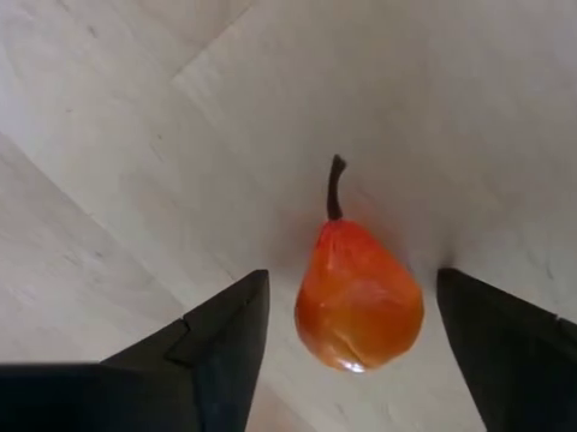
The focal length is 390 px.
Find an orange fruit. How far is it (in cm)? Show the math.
Pixel: (360, 298)
Opposite edges: (312, 255), (415, 282)
Apparent size = √((415 - 312)² + (282 - 255)²) = 106 px
Real size ≈ 2.5 cm
Distance = focal length · real size / apparent size = 390 · 2.5 / 106 = 9.2 cm
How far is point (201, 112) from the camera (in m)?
0.092
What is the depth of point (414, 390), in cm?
12.6
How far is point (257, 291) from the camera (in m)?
0.090
